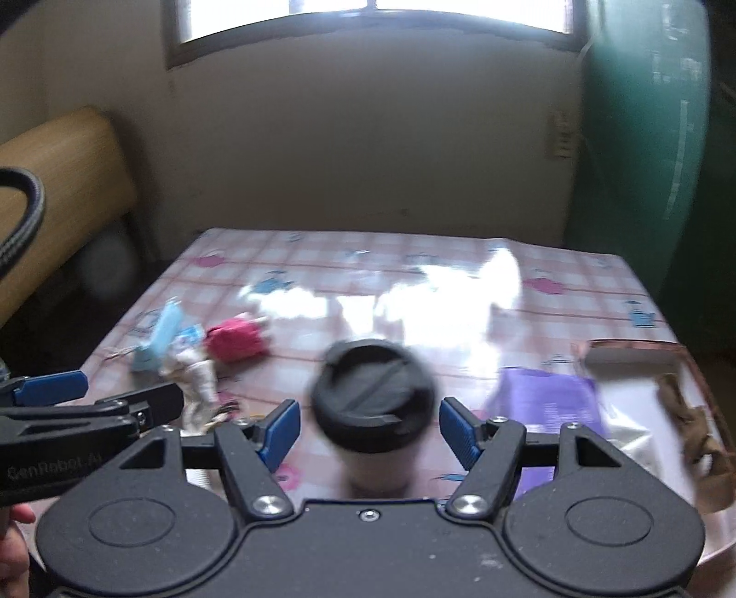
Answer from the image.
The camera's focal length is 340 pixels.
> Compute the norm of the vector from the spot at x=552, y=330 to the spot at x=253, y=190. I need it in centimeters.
Around 109.8 centimeters, point to point.
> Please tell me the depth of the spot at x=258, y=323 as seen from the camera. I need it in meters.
0.405 meters or so.
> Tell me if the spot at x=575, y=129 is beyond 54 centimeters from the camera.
Yes.
